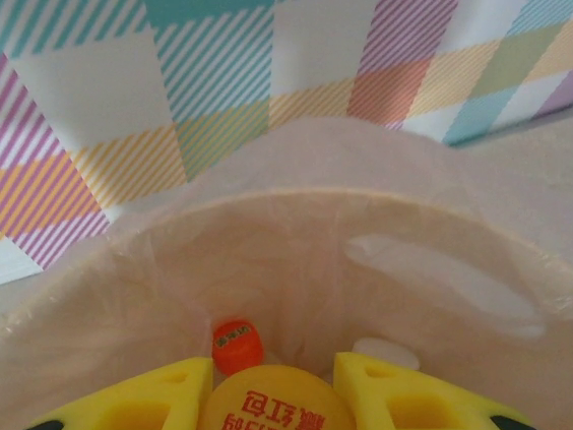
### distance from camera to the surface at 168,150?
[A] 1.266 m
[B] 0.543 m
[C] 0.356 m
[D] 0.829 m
C

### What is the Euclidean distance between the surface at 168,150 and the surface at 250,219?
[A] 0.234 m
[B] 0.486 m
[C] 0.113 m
A

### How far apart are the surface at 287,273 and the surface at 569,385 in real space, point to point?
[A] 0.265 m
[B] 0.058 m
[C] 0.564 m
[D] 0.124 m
D

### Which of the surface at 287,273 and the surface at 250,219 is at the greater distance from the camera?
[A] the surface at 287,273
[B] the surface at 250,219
A

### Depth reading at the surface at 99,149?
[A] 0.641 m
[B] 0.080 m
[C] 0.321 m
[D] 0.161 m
C

